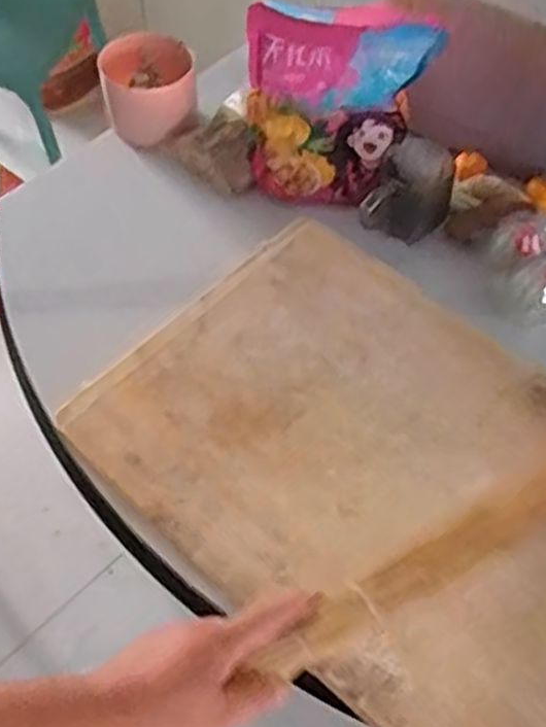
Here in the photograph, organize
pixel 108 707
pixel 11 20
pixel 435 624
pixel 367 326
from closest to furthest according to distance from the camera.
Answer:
pixel 108 707, pixel 435 624, pixel 367 326, pixel 11 20

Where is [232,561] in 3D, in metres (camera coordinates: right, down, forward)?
(-0.031, 0.151, 0.611)

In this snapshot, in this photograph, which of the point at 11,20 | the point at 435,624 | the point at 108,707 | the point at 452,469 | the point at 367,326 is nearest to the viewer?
the point at 108,707

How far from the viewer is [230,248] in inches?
31.28

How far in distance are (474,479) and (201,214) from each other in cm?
38.0

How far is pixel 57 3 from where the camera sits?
146.9cm

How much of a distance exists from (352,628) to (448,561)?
0.289ft

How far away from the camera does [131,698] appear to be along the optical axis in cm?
42.6

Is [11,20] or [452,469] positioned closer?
[452,469]

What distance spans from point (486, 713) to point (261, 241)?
1.528 feet

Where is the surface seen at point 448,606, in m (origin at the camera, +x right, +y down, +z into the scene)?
(0.130, 0.179, 0.592)

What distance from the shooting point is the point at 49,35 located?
146.4 centimetres

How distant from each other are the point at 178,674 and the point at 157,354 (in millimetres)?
334

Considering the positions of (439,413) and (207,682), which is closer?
(207,682)

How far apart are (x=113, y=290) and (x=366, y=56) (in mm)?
316

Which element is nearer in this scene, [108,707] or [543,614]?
[108,707]

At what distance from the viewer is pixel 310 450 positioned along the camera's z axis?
0.67 meters

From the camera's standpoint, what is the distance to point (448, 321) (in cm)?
73.0

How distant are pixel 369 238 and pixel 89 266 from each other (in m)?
0.28

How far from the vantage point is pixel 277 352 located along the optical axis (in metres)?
0.73

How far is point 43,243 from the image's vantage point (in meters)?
0.82

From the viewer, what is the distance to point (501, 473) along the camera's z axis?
66.4 centimetres

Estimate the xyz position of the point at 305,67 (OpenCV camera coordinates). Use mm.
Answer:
(29, -260, 721)
